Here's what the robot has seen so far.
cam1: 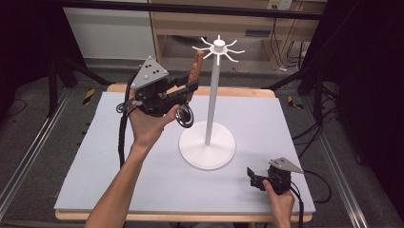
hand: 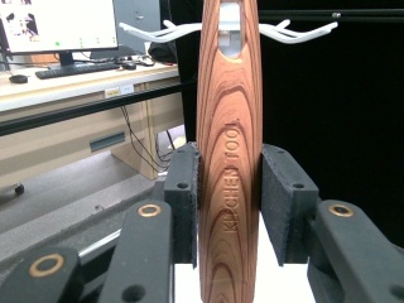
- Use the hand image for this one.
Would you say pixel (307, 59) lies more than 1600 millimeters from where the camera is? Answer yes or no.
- no
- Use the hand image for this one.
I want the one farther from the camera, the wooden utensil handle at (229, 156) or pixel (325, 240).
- the wooden utensil handle at (229, 156)
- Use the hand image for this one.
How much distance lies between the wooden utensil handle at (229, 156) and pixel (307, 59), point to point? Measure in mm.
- 1133 millimeters
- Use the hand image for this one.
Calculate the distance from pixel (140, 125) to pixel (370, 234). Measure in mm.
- 1662 millimeters
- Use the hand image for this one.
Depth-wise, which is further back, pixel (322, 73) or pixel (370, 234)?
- pixel (322, 73)
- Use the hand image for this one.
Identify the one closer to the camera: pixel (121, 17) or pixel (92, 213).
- pixel (92, 213)
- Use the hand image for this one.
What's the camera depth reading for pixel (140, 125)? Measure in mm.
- 1663 millimeters
